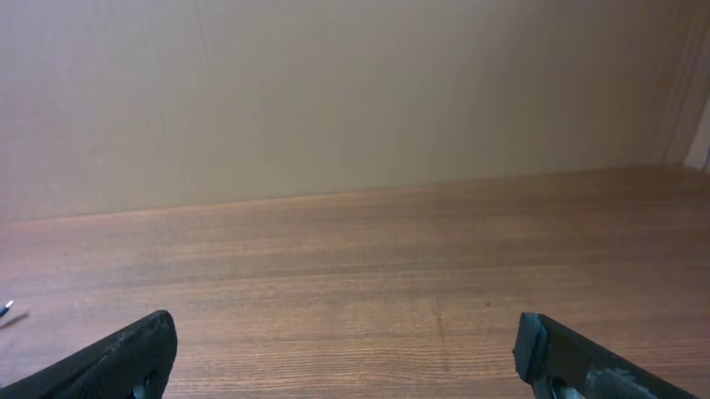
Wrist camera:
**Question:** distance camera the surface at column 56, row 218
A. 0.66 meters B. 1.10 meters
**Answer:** A

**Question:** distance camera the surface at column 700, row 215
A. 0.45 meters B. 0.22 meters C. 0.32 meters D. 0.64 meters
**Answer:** A

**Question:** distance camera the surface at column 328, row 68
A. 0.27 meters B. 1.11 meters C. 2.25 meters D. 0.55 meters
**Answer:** D

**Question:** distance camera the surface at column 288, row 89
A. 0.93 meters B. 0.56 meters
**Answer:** B

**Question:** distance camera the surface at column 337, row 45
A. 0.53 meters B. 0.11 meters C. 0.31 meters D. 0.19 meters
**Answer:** A

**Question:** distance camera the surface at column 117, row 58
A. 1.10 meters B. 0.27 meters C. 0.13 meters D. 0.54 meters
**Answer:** D

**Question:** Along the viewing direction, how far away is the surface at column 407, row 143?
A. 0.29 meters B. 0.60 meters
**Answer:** B

